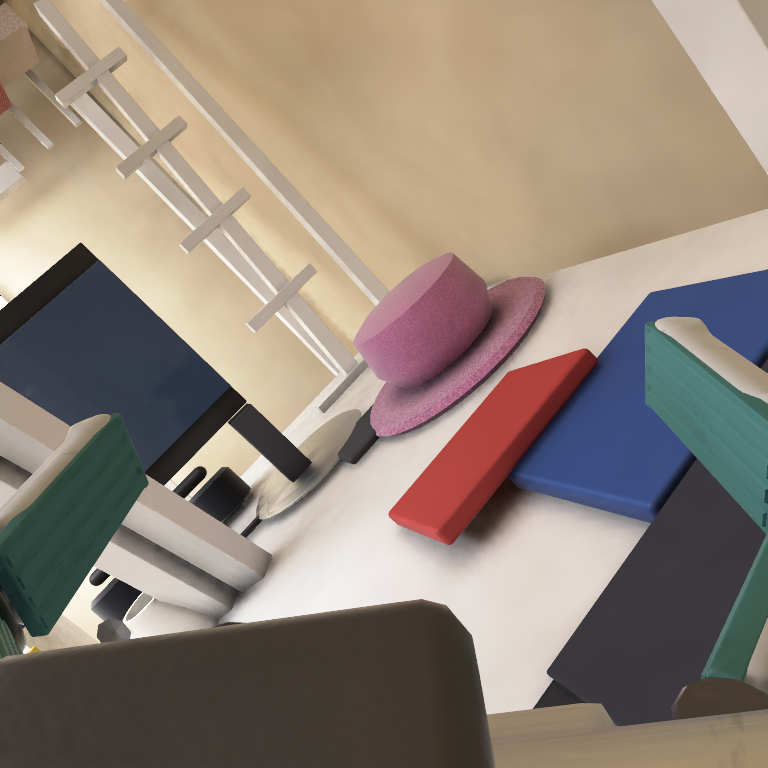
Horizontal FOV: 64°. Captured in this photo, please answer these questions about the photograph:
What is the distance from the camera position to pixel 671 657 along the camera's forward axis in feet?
1.06

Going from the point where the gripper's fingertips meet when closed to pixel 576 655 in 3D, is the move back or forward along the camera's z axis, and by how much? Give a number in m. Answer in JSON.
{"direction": "forward", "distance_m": 0.195}

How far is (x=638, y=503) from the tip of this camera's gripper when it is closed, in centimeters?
32.3

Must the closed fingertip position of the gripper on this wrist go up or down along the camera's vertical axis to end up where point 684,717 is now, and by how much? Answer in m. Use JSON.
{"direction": "down", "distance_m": 0.022}

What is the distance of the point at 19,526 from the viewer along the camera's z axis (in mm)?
128

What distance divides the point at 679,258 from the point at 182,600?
801 mm

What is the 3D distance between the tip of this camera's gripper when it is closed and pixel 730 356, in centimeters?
8.6

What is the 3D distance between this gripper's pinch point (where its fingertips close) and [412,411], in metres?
0.77

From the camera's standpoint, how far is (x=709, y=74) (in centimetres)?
64.1

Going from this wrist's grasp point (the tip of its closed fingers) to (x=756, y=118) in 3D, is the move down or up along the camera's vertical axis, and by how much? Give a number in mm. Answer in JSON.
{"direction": "up", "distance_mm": 283}

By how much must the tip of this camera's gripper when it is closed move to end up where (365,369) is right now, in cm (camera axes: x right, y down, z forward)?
(-4.4, -4.1, 131.1)

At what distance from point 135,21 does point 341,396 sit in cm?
120.7

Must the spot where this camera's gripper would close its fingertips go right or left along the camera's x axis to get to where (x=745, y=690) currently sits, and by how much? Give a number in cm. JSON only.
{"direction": "right", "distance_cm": 3.2}

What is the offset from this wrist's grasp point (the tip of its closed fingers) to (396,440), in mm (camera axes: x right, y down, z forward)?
(20, 81, 781)

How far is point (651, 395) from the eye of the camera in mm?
164

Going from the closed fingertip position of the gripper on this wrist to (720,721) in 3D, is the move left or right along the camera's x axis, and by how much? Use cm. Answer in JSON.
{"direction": "right", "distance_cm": 2.7}

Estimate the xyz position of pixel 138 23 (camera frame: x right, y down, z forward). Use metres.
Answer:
(-0.676, -0.992, 1.693)

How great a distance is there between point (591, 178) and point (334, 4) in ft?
2.02

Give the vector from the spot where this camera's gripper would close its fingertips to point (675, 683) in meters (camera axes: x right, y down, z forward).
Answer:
(0.148, 0.145, 0.137)

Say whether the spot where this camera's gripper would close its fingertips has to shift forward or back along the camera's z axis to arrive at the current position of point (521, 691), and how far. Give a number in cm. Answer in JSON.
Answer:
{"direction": "forward", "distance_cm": 24.0}
